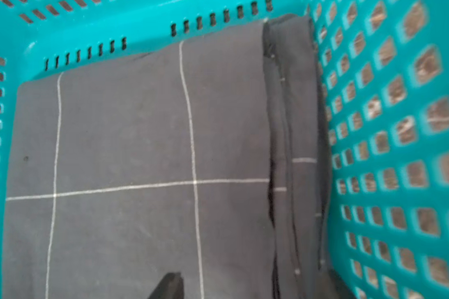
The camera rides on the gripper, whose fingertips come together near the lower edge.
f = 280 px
* **end effector to the folded pillowcase at pixel (133,162) axial (mm):** 73
* **the folded pillowcase at pixel (133,162) side relative to gripper (left/right):** left
